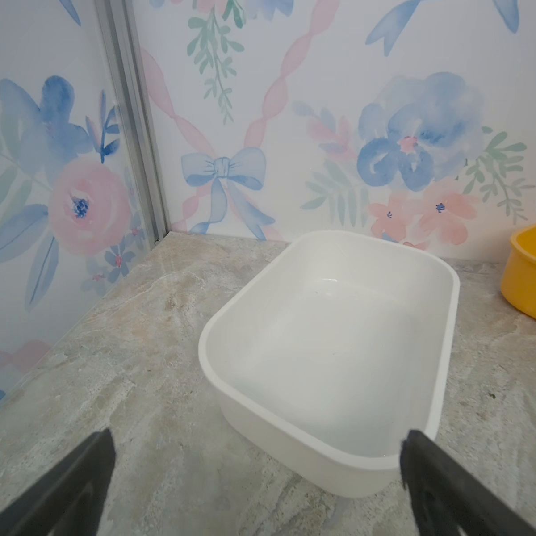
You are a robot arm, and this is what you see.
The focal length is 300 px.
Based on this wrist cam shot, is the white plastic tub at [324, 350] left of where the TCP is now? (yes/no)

No

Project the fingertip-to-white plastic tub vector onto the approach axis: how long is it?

17.5 cm

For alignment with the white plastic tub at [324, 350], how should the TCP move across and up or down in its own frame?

Right: 7.0 cm, down: 11.1 cm

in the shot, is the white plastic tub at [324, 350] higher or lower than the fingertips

Higher

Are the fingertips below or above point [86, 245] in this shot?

Below

